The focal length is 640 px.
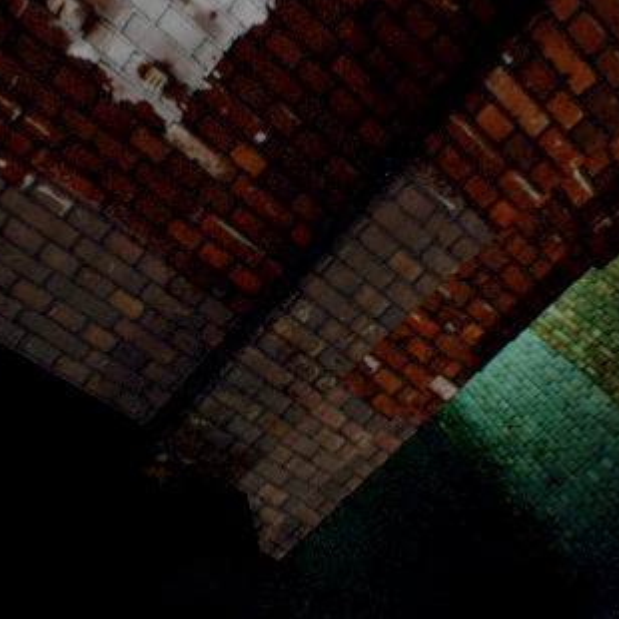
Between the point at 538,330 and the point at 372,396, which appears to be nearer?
the point at 372,396

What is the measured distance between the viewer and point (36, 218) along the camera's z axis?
220 cm

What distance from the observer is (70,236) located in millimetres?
2260

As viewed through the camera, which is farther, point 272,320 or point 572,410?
point 572,410

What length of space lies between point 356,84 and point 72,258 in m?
1.22

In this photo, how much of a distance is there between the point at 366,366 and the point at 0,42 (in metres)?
1.84

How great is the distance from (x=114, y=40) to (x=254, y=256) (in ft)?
3.06

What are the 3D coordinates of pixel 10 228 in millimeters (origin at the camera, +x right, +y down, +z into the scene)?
(-1090, -295, 2186)

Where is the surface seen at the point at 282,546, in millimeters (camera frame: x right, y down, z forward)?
(-161, 1207, 3332)

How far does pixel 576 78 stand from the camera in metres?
2.23

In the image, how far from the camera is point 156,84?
6.90 feet

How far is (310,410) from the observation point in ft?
9.11

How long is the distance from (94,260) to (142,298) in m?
0.24

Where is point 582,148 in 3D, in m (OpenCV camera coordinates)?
(0.94, -0.57, 2.37)

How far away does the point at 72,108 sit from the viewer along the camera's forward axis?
2.06 m

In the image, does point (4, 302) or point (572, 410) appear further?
point (572, 410)

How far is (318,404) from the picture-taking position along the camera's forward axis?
2773 millimetres

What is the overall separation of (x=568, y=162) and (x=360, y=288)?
0.85 meters

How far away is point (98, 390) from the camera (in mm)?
2582

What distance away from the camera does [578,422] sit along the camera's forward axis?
23.7 ft

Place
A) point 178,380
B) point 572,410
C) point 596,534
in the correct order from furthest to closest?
point 572,410
point 596,534
point 178,380

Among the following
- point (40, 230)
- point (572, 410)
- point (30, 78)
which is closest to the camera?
point (30, 78)

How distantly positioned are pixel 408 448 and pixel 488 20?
21.1 feet
